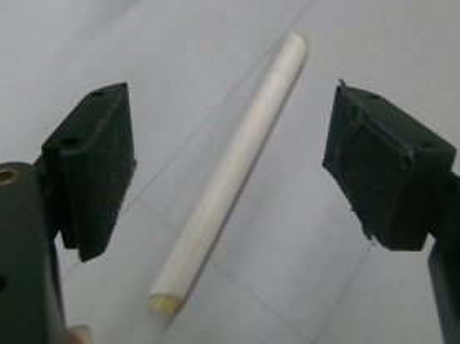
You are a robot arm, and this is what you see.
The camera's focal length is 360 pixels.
(1) The pen — how long is it? Use a full sentence.
Solution: At full length, the pen measures close to 5.7 inches.
(2) How far does the pen lie from the point of view of this shot? Use a full sentence.
Solution: Measured from the camera, the pen is 6.3 inches away.
(3) What width must the gripper clear to close on the pen? Use a full sentence.
Solution: A gripper closing on the pen needs an opening of about 0.5 inches.
